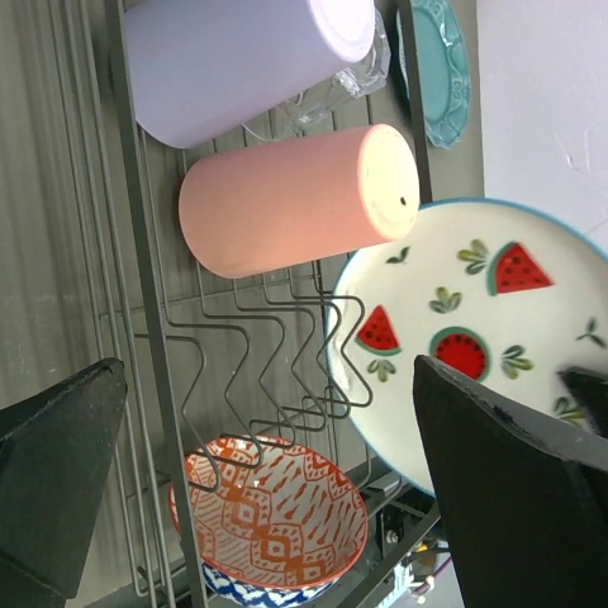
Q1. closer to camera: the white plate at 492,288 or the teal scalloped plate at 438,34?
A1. the white plate

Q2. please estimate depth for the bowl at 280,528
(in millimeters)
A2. 317 millimeters

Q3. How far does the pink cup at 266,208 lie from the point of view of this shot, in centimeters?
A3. 28.9 centimeters

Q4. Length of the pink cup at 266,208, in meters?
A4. 0.151 meters

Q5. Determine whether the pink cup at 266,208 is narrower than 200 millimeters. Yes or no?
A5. yes

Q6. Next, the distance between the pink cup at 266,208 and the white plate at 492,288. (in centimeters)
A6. 15.1 centimeters

